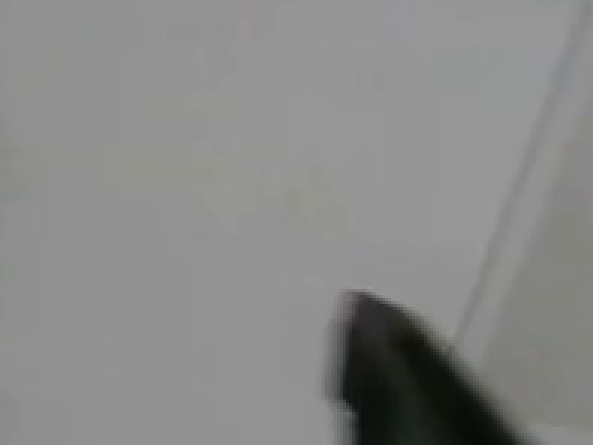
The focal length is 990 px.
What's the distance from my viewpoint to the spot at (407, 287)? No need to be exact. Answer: approx. 60 centimeters
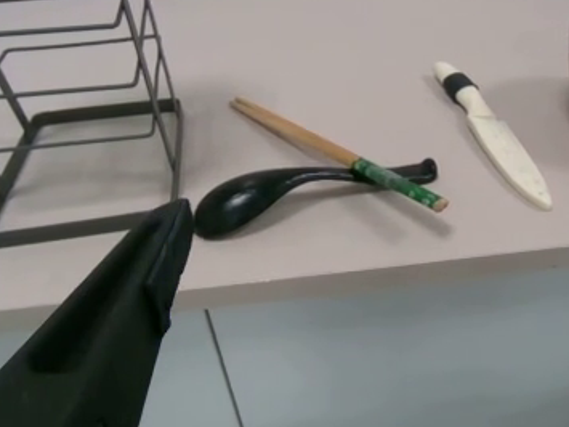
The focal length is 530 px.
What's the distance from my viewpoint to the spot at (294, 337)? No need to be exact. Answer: approx. 34 centimeters
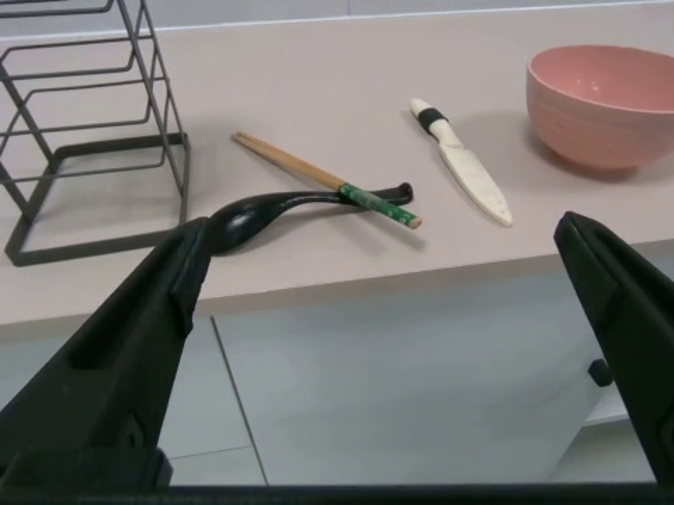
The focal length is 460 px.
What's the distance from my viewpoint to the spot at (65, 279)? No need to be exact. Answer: approx. 31 centimeters
